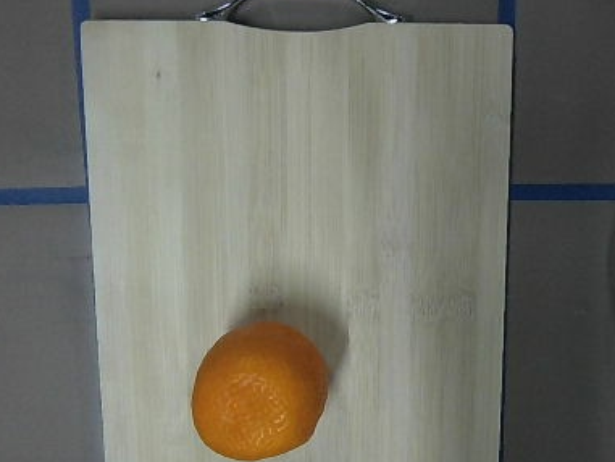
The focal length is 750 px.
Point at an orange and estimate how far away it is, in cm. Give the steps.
Location: (260, 393)
Edges: (243, 460), (278, 320)
Apparent size = sqrt((278 - 243)^2 + (460 - 320)^2) = 144 px
Real size: about 7.7 cm
Depth = focal length * real size / apparent size = 750 * 7.7 / 144 = 40.1 cm
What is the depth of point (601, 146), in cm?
43.4
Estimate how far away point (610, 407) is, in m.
0.463
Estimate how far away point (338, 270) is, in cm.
44.0
